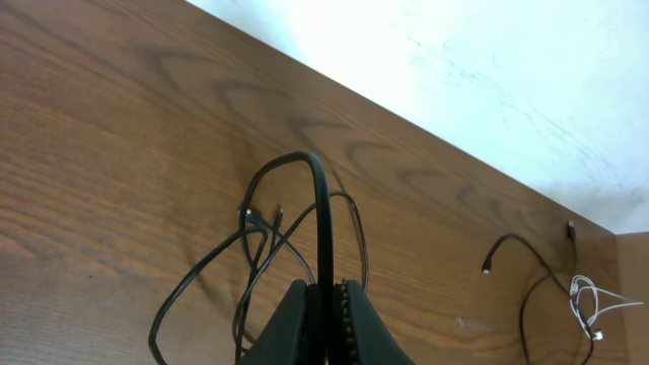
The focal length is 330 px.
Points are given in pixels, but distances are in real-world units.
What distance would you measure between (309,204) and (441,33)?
276 mm

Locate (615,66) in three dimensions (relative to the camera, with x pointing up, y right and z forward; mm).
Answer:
(143, 354, 401)

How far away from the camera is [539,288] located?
648 millimetres

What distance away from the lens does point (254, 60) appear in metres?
0.467

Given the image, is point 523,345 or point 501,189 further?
point 501,189

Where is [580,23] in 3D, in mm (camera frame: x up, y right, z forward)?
(177, 281, 362)

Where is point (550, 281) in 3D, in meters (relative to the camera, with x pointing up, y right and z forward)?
(-0.202, 0.457, 0.669)

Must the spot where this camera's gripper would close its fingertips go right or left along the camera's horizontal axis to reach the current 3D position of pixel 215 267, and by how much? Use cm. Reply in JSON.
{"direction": "left", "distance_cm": 12.8}

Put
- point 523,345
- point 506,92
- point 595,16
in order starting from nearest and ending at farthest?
1. point 595,16
2. point 506,92
3. point 523,345

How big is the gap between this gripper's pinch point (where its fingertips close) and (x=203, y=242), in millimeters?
319

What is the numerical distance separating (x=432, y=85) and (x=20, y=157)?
50.4 centimetres

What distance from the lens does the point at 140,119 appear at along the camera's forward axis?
14.90 inches

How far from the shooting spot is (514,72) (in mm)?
440

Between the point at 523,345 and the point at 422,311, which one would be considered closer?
the point at 422,311

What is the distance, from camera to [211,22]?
449 mm

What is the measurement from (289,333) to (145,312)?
0.344 meters

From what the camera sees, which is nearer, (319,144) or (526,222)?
(319,144)

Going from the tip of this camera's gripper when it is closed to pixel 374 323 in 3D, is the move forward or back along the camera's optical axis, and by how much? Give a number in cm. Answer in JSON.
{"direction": "back", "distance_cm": 2.7}

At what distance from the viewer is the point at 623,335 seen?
743mm

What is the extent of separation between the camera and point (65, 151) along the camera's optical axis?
33.7cm

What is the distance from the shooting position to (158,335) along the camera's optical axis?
33.8 centimetres

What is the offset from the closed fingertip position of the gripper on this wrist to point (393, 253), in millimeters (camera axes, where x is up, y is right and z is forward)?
(-74, 102, 406)

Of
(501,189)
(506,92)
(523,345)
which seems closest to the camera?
(506,92)

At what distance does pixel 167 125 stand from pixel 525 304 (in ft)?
2.224

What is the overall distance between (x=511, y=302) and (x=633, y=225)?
444 millimetres

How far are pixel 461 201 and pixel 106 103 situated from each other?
0.559 metres

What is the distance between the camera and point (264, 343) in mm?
60
